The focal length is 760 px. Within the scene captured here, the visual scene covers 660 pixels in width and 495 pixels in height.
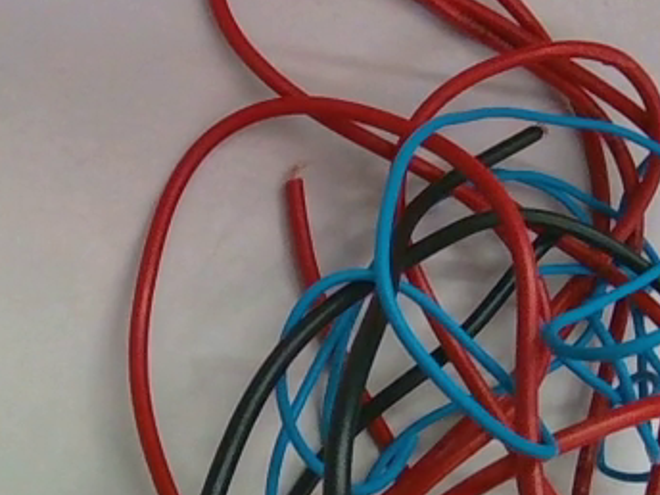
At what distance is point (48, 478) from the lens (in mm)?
118

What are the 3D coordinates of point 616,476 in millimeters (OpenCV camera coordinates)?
(59, 48, 164)

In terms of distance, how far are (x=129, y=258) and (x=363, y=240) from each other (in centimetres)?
4.5

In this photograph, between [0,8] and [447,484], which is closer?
[0,8]

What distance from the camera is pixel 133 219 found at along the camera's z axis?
128 millimetres

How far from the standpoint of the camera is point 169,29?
0.13m

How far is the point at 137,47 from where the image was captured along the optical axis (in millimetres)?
131

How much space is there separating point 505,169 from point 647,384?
51 millimetres

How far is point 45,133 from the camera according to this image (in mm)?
123

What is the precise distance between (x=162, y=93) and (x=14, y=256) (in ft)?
0.13

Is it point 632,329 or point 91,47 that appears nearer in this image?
point 91,47

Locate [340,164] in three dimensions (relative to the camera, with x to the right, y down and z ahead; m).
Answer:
(0.002, -0.016, 0.146)

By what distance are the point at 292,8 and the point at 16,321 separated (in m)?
0.08

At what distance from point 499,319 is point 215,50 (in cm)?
7.7

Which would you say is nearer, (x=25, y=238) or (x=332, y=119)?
(x=25, y=238)

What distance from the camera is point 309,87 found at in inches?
5.70

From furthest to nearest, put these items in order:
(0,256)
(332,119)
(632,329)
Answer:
(632,329) > (332,119) > (0,256)

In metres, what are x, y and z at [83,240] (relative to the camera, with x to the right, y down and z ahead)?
(-0.042, -0.001, 0.124)

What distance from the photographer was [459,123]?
145mm

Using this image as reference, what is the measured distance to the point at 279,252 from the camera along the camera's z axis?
13.9 cm

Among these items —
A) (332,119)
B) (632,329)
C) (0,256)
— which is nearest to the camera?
(0,256)

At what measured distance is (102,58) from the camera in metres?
0.13
